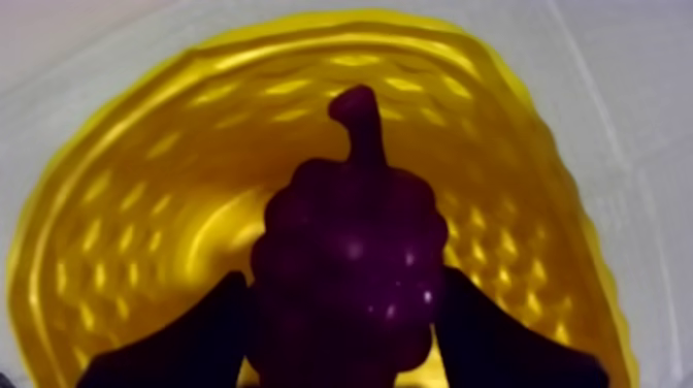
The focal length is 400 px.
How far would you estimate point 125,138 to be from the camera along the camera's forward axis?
4.55 inches

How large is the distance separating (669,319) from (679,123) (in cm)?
14.6

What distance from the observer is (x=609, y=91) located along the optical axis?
0.23 metres

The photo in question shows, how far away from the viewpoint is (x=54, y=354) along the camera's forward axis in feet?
0.32

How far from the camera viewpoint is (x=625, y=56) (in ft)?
0.77

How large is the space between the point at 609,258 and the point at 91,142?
0.27 meters

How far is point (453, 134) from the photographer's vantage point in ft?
0.48

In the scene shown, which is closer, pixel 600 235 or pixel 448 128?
pixel 448 128

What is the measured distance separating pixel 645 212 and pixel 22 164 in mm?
418

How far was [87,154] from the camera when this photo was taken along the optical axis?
0.351ft

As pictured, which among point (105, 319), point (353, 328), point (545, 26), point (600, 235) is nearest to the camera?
point (353, 328)

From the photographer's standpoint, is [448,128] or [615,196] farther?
[615,196]

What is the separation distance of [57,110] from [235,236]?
0.16 meters

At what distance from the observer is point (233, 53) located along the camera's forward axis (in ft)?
0.38

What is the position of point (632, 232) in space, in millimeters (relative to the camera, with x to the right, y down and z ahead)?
(178, 24, 215)

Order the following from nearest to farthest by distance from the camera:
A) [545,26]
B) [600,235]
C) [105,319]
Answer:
[105,319], [600,235], [545,26]

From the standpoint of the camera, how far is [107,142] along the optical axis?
11.1cm

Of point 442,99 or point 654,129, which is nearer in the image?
point 442,99

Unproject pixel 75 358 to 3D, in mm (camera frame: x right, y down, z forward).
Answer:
(-100, 58, 108)

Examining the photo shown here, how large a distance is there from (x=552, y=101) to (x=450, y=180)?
0.12 m

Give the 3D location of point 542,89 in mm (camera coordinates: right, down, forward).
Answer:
(116, -66, 225)

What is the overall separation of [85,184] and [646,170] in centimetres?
30.9

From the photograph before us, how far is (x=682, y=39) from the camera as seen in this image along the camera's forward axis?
24.4 cm
